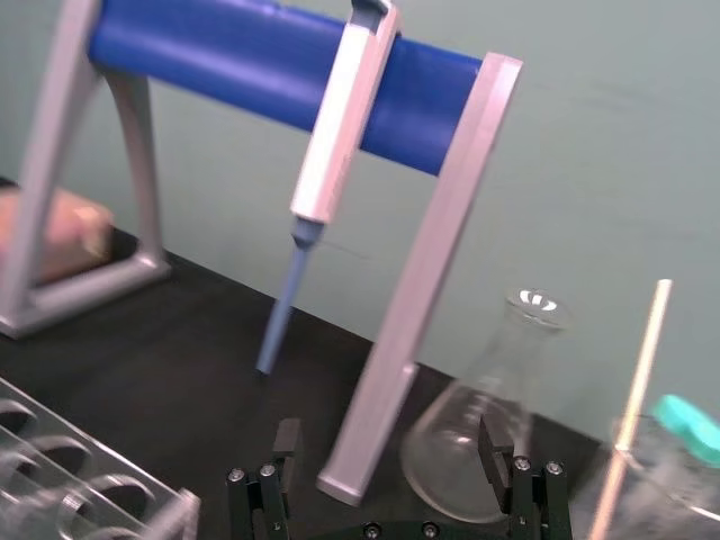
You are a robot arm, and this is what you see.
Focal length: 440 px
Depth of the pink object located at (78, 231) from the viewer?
The camera is 41.7 cm from the pink object located at (78, 231).

